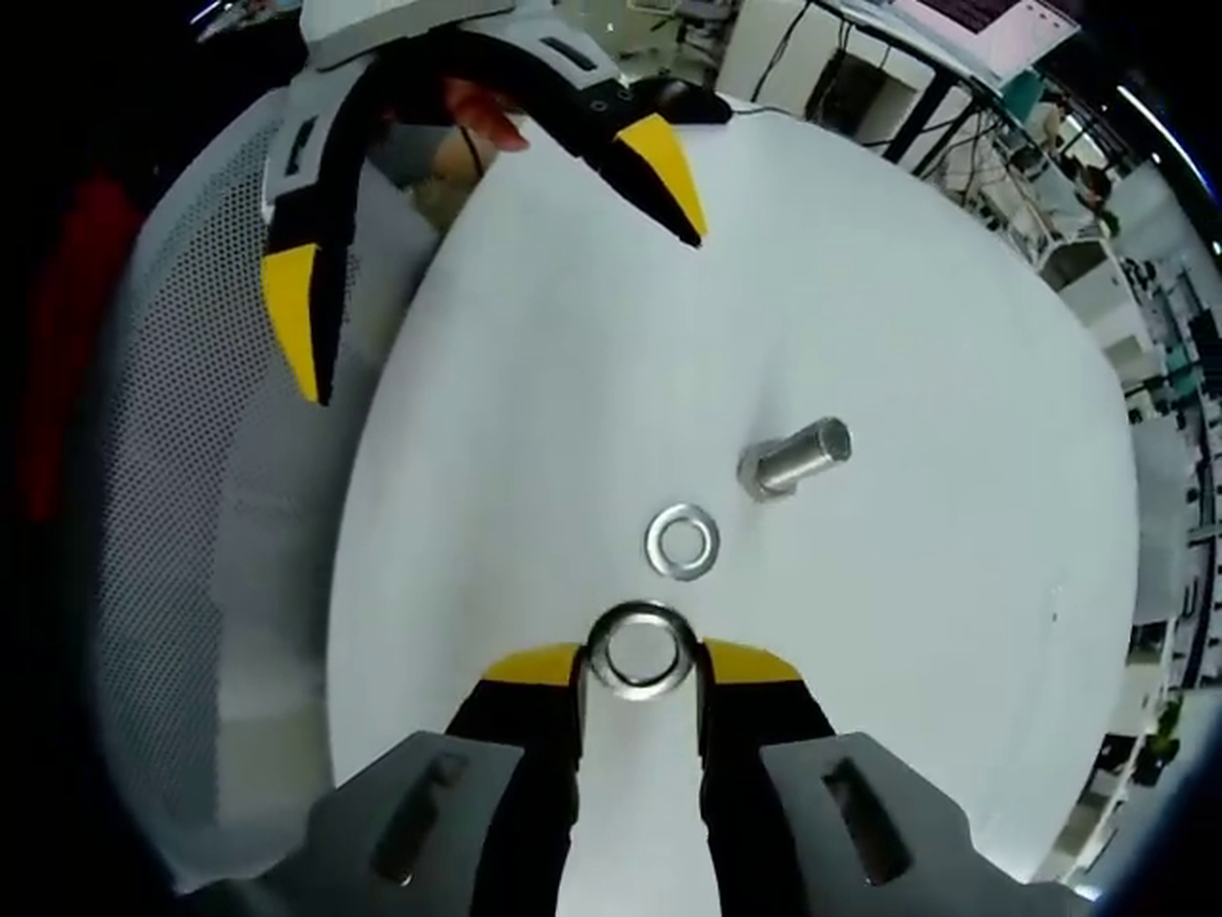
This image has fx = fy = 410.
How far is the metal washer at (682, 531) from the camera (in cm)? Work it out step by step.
Physical size ≈ 3.5 cm
Opposite edges: (682, 505), (682, 579)
Size in the image = 579 − 505 = 74 px
Distance = focal length × physical size ÷ size in the image = 410 × 3.5 ÷ 74 = 19.4 cm
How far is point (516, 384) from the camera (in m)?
0.197
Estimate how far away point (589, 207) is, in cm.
22.5
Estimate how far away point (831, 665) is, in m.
0.182
